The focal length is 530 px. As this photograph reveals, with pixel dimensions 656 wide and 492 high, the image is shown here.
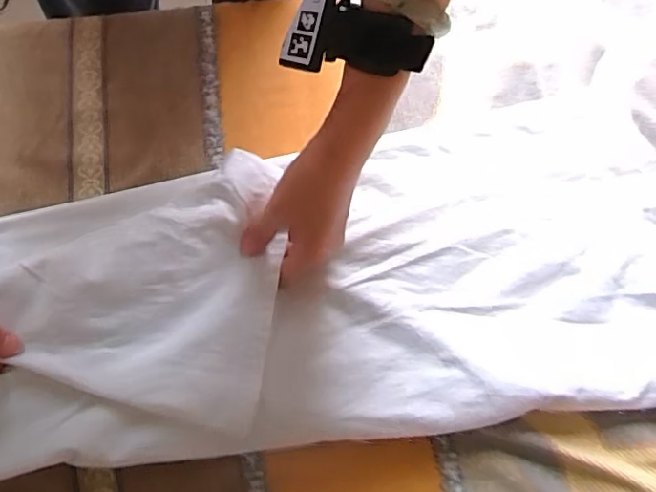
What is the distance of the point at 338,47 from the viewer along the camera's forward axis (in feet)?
1.166

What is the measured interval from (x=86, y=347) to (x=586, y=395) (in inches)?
14.45

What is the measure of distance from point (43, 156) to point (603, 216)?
485mm

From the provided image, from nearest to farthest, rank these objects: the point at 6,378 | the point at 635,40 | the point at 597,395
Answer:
the point at 6,378, the point at 597,395, the point at 635,40

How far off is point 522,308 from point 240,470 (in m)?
0.252

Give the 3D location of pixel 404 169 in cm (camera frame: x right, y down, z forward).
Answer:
(6.3, -6.8, 49.1)

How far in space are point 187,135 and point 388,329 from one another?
238mm

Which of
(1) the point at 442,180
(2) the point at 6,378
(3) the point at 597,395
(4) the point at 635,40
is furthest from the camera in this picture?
(4) the point at 635,40

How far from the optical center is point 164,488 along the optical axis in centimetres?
39.3

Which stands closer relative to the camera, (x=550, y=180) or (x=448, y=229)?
(x=448, y=229)

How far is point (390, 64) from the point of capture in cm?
34.6

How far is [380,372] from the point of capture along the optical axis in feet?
1.383

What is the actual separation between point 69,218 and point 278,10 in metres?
0.284

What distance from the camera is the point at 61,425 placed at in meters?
0.357

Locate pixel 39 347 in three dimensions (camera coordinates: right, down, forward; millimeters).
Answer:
(-219, 78, 375)

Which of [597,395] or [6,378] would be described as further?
[597,395]

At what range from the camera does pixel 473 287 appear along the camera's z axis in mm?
462

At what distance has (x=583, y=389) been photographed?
0.445 m

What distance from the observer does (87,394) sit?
36.9cm

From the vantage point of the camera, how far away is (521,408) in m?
0.430

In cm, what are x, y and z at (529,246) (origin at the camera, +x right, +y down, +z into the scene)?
(15.6, -0.2, 47.8)

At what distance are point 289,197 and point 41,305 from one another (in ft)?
0.688

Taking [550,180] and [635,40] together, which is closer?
[550,180]
